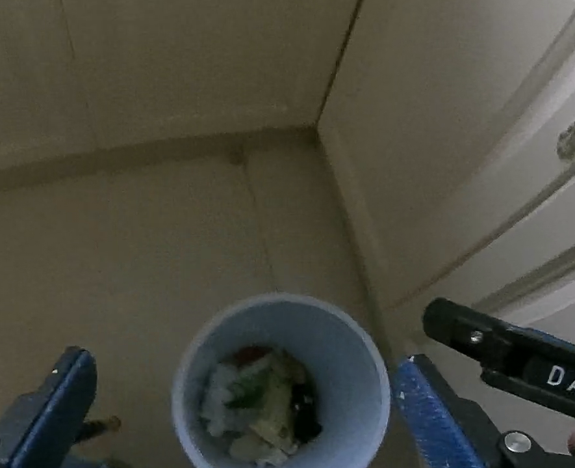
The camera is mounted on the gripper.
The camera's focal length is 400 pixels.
### Give me the range from the camera to the spot at x=224, y=445. (Unit: centimetres)
49.9 cm.

### What's the as-the-crow-flies distance from the spot at x=334, y=207 to the spot at x=521, y=25? (Unit: centimetres)
51.2 cm.

### Could you estimate how far the spot at x=334, y=207 is from the camera? (Unit: centimetres)
78.2 cm.

